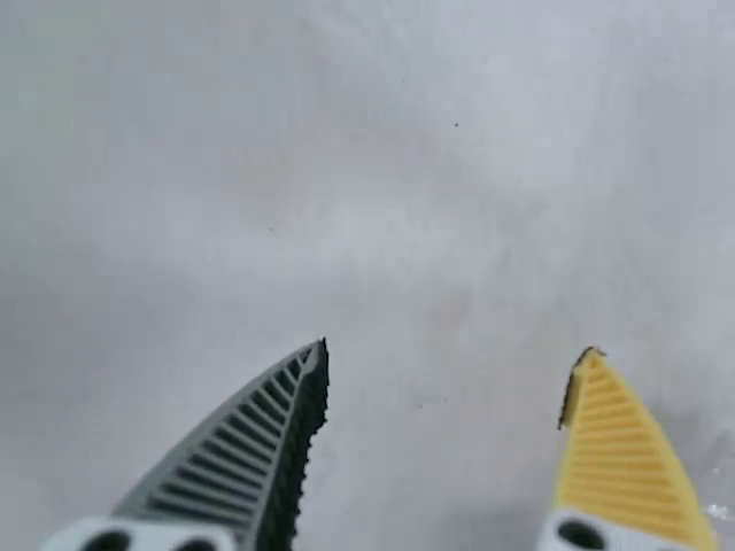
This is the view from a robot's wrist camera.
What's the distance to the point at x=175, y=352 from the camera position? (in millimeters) About 164 mm.
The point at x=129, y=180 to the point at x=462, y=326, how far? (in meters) About 0.112 m.
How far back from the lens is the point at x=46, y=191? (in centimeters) About 15.4 cm.
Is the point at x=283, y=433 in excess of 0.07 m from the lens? Yes.
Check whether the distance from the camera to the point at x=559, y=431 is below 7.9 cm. No.
